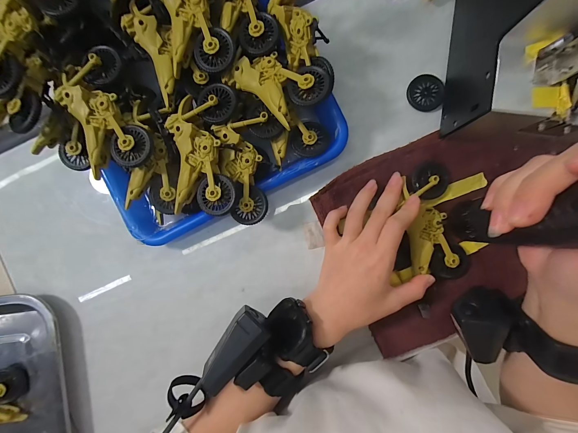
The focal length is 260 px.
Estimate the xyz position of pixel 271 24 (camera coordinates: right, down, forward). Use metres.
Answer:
(-0.016, -0.175, 0.240)

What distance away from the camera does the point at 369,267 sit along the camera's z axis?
0.239 m

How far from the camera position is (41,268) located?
0.992 ft

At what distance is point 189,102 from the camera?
246mm

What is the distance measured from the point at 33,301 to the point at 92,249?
0.076m

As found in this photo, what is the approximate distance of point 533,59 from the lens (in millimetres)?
202

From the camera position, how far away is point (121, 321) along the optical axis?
11.76 inches

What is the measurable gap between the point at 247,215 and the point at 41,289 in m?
0.256

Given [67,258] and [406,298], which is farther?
[67,258]

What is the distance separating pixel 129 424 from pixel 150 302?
0.135 m

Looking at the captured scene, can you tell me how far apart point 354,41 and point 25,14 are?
0.308 meters

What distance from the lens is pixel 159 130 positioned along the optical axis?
25.2 centimetres

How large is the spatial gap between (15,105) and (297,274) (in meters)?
0.300

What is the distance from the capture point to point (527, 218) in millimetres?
136

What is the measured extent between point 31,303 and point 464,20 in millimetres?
540

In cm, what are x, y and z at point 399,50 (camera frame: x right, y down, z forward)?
(12.0, -18.0, 28.7)

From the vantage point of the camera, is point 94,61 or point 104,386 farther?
point 104,386

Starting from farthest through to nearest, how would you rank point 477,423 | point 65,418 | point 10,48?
1. point 65,418
2. point 10,48
3. point 477,423

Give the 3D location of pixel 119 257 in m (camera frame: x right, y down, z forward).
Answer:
(-0.192, 0.047, 0.301)

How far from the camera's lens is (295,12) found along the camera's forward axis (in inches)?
9.18

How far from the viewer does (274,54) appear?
243 mm

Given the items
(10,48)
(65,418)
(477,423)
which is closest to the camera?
(477,423)
